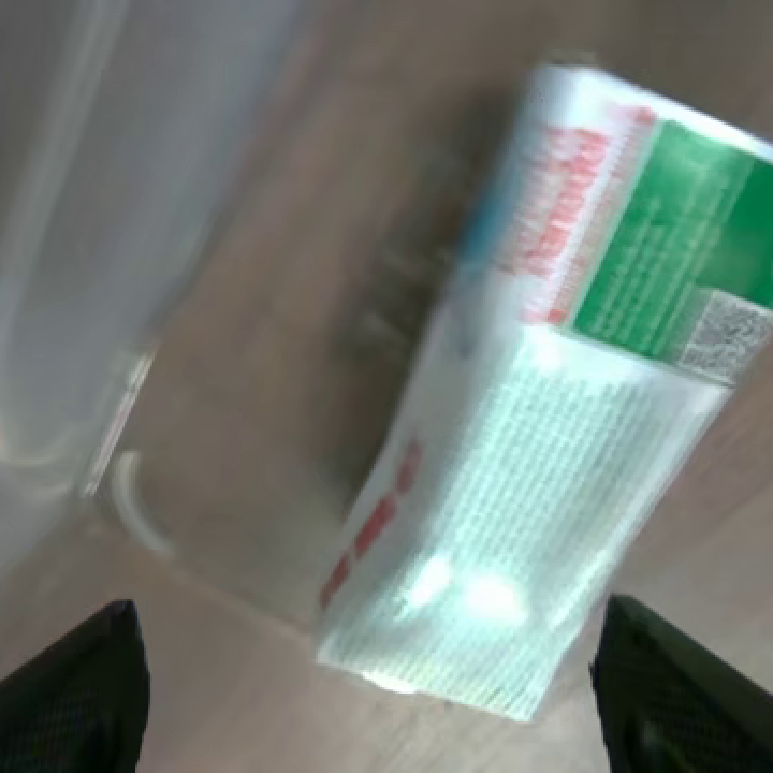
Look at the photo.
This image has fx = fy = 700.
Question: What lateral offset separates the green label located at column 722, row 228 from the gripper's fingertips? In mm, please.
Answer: Right by 54 mm

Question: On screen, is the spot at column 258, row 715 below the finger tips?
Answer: Yes

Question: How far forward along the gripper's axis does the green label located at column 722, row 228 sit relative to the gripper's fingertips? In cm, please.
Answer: ~3.6 cm

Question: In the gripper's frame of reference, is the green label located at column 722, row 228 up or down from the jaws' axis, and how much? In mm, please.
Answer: Up by 47 mm

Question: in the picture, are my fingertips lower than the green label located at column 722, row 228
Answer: Yes

